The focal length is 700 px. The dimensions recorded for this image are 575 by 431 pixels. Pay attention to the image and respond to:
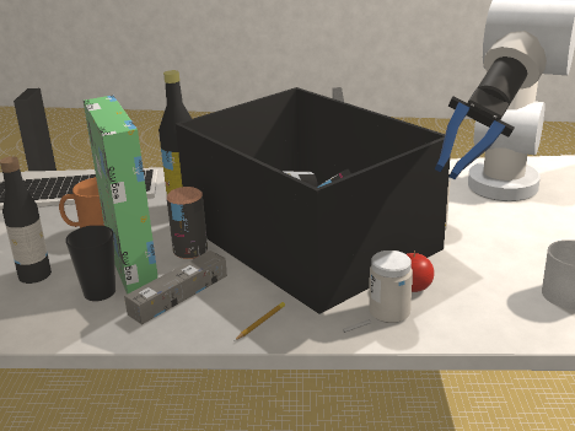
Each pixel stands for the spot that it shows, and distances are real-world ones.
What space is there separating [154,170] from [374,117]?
0.57 meters

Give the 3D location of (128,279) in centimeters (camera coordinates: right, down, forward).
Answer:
(-26.8, 10.7, 115.7)

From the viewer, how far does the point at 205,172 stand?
4.165 feet

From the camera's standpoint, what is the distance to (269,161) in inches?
58.26

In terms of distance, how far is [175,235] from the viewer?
1268 mm

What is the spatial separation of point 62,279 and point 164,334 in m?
0.27

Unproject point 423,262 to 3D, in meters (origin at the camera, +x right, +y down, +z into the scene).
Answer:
(0.217, 0.075, 1.151)

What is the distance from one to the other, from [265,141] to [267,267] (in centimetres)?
34.6

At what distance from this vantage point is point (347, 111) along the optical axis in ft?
4.46

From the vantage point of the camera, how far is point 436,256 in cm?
127.4

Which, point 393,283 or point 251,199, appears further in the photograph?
point 251,199

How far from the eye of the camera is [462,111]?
98.2 cm

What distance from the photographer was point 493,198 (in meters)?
1.45

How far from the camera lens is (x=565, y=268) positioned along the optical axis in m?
1.10

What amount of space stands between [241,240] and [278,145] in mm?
308
